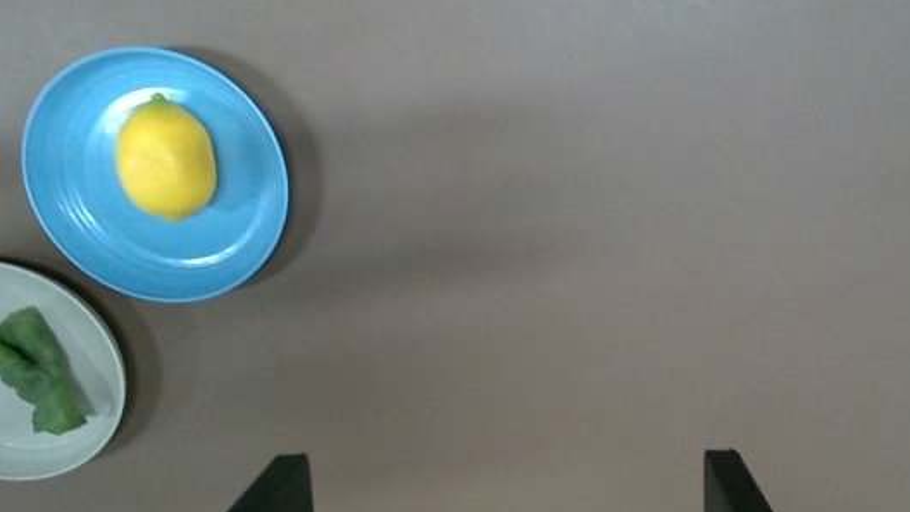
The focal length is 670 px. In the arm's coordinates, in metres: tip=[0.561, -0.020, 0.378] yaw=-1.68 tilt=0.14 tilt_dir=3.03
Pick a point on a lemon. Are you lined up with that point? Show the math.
Lemon: pixel (164, 147)
Where the gripper would land: (534, 171)
Gap right in the picture ≈ -0.257 m
Gap up in the picture ≈ 0.032 m
Picture right, in the arm's axes = (cos(yaw), sin(yaw)) = (cos(-1.68), sin(-1.68)) = (-0.109, -0.994)
Picture up, in the arm's axes = (-sin(yaw), cos(yaw)) = (0.994, -0.109)
Move = gap right × picture right + gap up × picture up = -0.257 × (-0.109, -0.994) + 0.032 × (0.994, -0.109) = (0.060, 0.252) m
Target = tip + move = (0.561, -0.020) + (0.060, 0.252) = (0.621, 0.232) m
Distance to move = √(0.060² + 0.252²) = 0.259 m
Lined up (within 0.02 m)? 0.259 ≥ 0.02, so no
